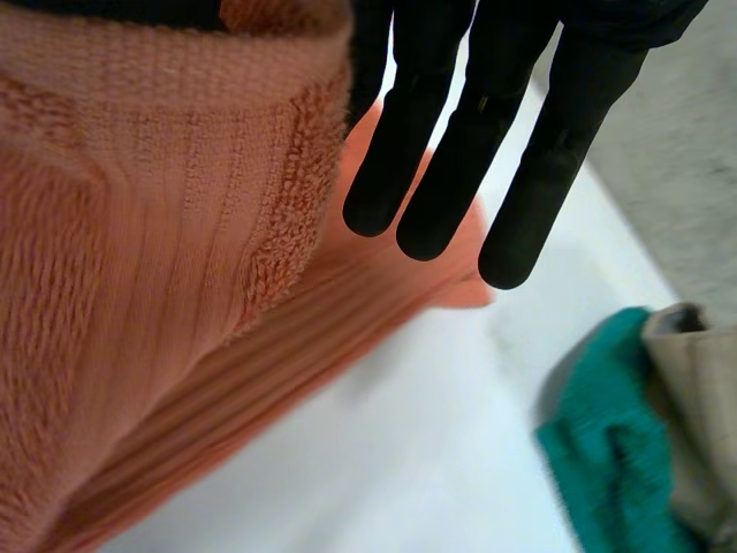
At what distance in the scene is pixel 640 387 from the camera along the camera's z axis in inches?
9.33

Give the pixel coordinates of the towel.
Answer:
(138,232)

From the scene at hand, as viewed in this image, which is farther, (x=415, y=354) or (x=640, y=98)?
(x=640, y=98)

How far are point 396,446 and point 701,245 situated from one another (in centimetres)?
48.7

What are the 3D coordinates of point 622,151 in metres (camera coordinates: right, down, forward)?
(0.299, -0.141, 0.522)

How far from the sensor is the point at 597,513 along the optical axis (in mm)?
226

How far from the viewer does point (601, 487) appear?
22.7cm

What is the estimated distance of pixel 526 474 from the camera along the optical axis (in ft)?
0.77

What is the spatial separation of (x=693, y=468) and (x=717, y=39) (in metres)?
0.42

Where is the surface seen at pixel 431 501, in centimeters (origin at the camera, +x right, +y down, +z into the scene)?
(2.9, 9.9, 19.6)

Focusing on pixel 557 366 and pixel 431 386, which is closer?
pixel 431 386

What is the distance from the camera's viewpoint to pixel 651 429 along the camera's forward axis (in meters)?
0.21

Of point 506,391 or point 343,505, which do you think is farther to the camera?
point 506,391

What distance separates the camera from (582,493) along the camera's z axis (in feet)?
0.76

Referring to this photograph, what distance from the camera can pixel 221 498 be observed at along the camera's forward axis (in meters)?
0.15

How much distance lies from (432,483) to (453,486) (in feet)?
0.04

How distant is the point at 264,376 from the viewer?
0.581ft

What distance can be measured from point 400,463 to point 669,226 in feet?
1.58
